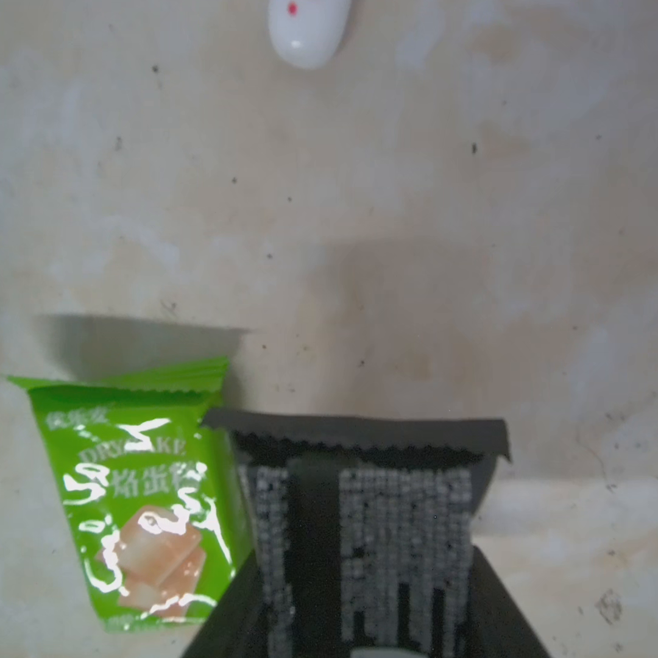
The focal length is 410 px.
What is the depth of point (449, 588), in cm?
6.8
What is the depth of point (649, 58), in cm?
8.8
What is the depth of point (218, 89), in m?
0.09
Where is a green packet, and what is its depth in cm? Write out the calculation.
Pixel: (149, 490)
Endpoints: (119, 376), (152, 628)
Apparent size = sqrt((152 - 119)^2 + (628 - 376)^2) = 254 px
Actual size ≈ 6.5 cm
Distance = focal length * actual size / apparent size = 410 * 6.5 / 254 = 10.5 cm
